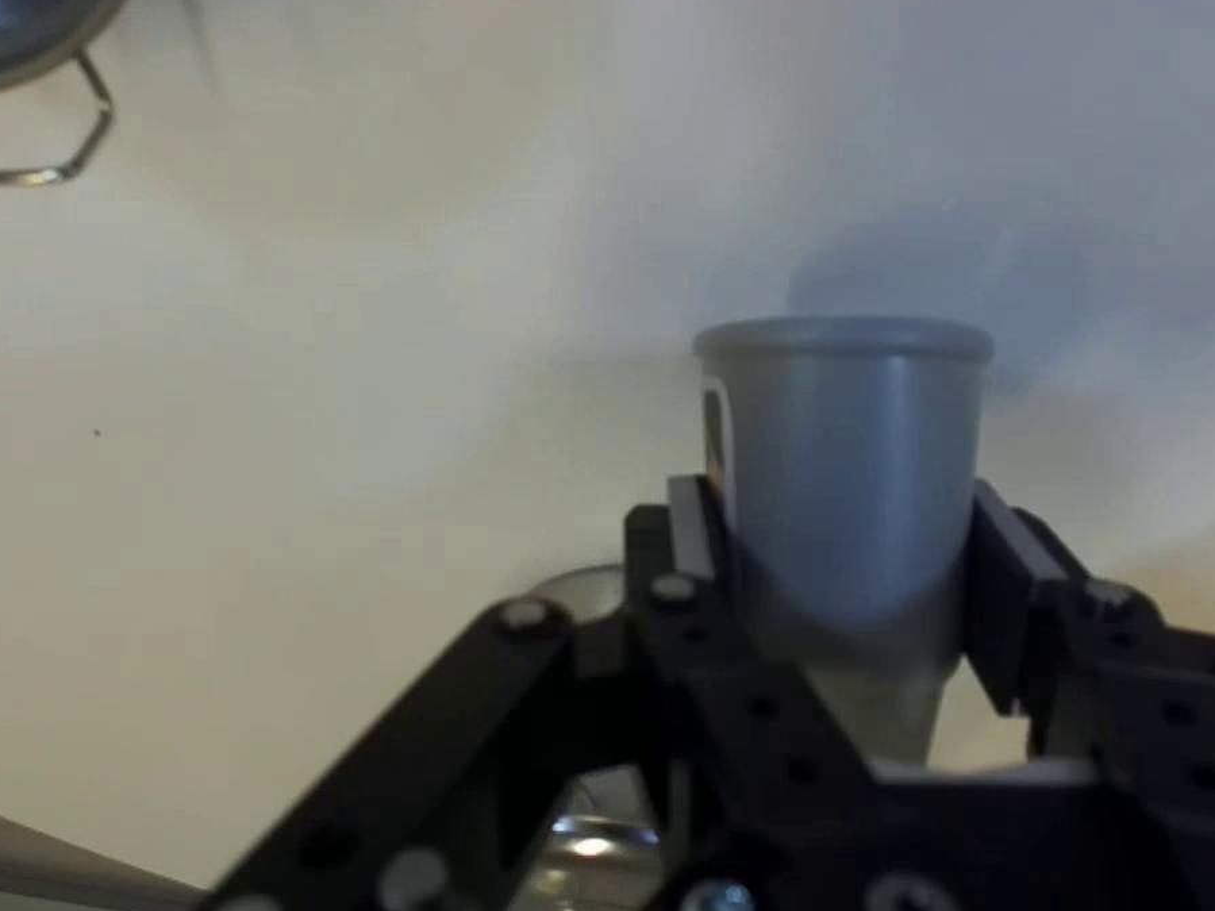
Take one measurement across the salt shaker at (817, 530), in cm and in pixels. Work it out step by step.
Actual size ≈ 3.6 cm
Endpoints: (724, 520), (963, 546)
Size in the image = sqrt((963 - 724)^2 + (546 - 520)^2) = 240 px
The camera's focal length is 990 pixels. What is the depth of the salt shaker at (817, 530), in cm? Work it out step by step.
Depth = focal length * actual size / size in the image = 990 * 3.6 / 240 = 14.8 cm
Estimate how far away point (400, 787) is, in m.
0.092
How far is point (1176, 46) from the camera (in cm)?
14.3
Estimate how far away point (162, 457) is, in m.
0.239
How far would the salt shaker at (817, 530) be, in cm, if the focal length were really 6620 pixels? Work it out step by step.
Depth = focal length * actual size / size in the image = 6620 * 3.6 / 240 = 99.3 cm
